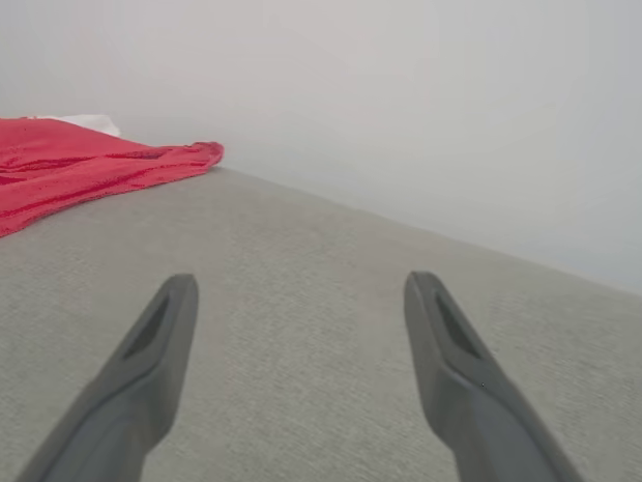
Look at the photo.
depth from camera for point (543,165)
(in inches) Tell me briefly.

Approximately 21.1in.

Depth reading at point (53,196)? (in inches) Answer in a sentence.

I'd estimate 16.4in.

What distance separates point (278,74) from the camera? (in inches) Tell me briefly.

Somewhere near 23.6in.

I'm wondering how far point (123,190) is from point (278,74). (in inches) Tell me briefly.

9.6in

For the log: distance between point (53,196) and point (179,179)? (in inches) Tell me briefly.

Roughly 4.6in.

